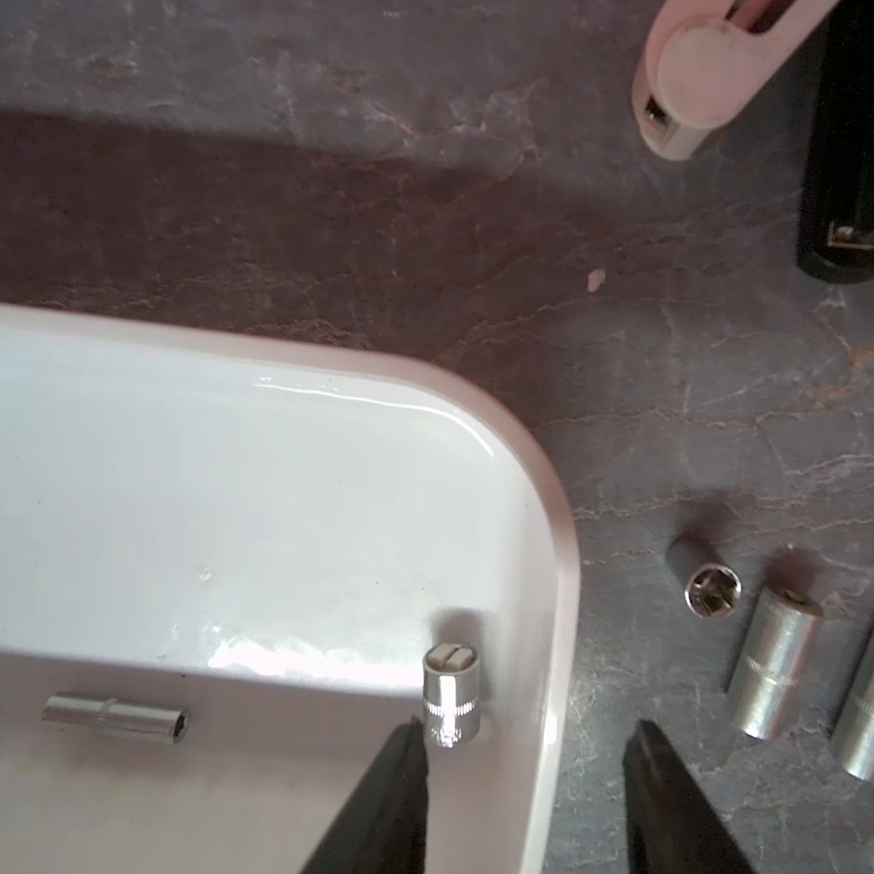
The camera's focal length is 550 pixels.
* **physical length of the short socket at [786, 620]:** 48 millimetres.
